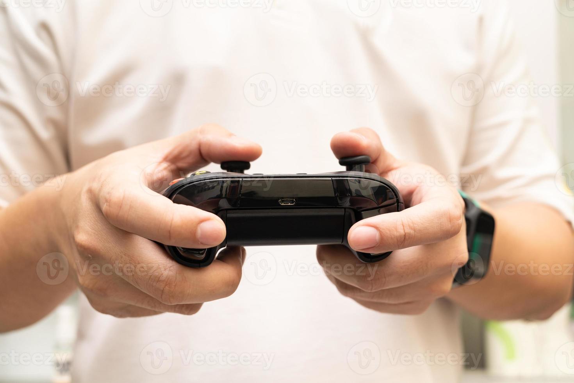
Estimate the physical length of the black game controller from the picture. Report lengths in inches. 5.8
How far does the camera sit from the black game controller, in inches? 14.6
